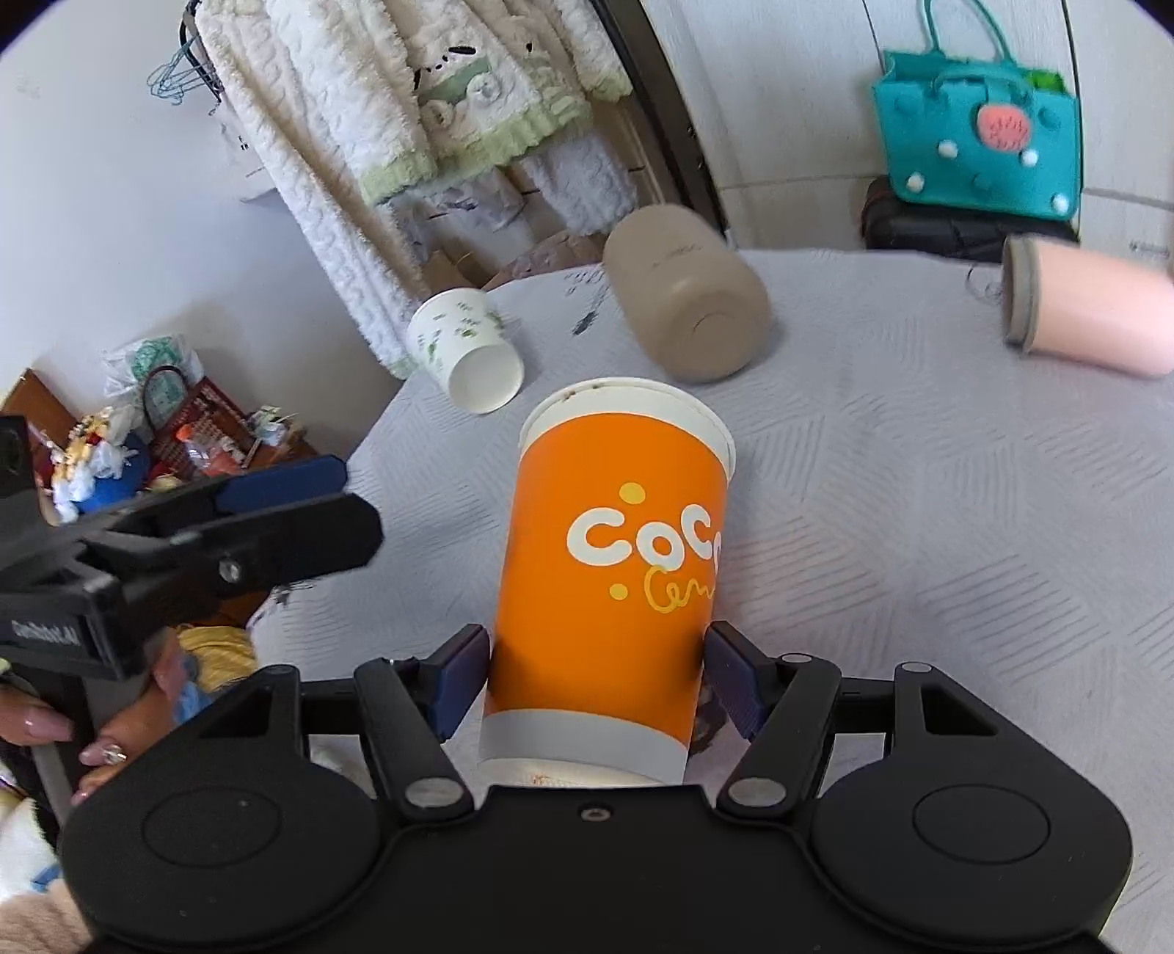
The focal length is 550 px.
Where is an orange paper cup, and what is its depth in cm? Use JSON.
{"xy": [610, 580], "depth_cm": 14.2}
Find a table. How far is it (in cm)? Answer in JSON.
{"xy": [918, 514], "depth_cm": 20.2}
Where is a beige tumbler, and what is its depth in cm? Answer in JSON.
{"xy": [690, 294], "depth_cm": 24.9}
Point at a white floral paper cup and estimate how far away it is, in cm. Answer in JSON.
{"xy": [470, 353], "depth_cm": 32.6}
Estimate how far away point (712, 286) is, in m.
0.246
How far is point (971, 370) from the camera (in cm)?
22.8
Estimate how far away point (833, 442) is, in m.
0.240
